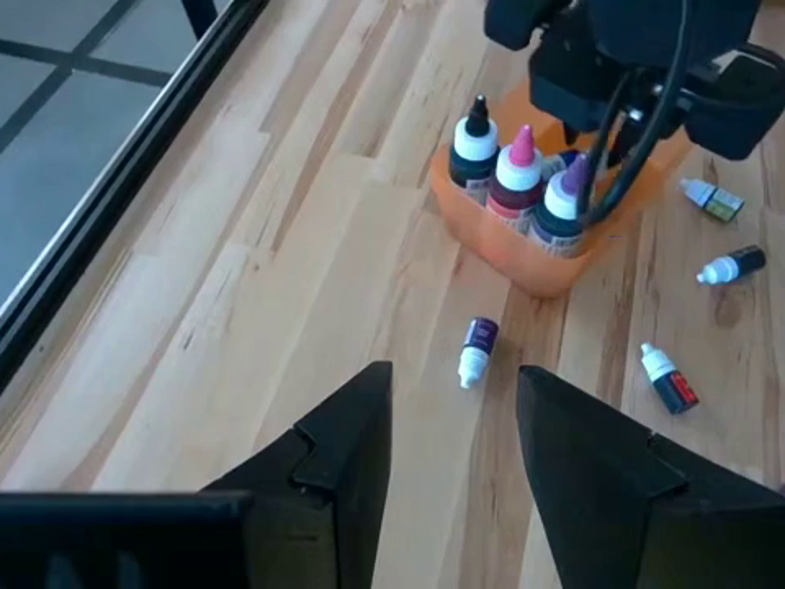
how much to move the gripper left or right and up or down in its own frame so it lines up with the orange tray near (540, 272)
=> 0.071 meters to the right, 0.047 meters down
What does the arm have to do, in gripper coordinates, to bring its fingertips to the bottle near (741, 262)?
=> 0.223 meters to the right, 0.049 meters down, 0.269 meters forward
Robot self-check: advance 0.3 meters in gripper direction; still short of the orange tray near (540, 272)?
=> No
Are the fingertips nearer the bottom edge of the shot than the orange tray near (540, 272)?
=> Yes
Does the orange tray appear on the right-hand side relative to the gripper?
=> Yes
